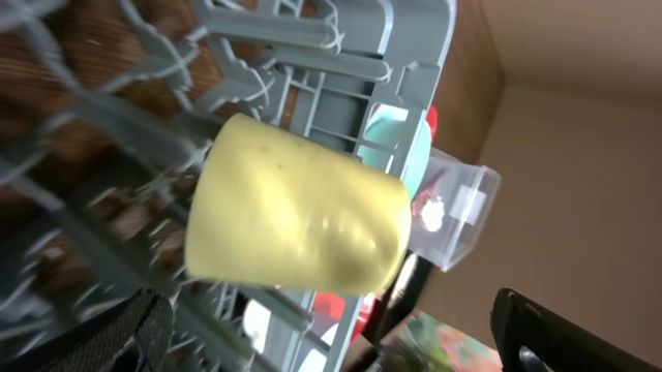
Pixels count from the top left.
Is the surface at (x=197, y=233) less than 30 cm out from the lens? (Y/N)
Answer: Y
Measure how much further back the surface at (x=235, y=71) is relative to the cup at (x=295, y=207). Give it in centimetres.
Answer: 6.3
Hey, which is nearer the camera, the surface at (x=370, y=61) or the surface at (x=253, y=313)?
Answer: surface at (x=370, y=61)
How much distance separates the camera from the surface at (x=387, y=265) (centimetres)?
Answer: 13.6
